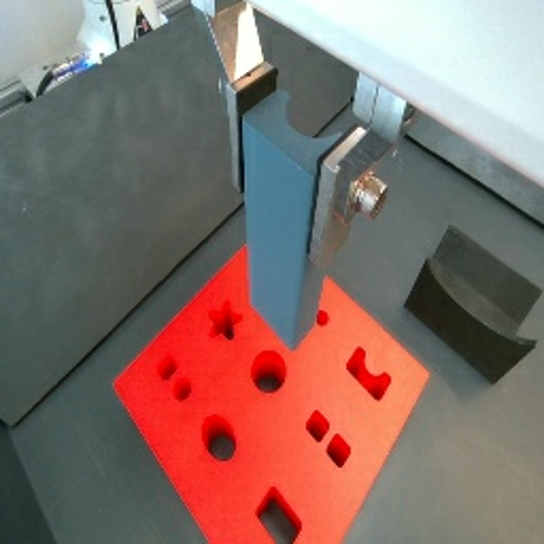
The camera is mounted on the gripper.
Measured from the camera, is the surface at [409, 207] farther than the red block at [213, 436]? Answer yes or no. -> Yes.
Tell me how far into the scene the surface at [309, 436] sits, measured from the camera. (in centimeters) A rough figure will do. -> Close to 31 cm.
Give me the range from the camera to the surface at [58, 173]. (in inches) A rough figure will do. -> Around 15 in.
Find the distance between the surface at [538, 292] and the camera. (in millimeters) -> About 399 mm from the camera.
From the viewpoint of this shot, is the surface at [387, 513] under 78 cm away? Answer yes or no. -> Yes.
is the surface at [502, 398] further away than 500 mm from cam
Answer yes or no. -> No.
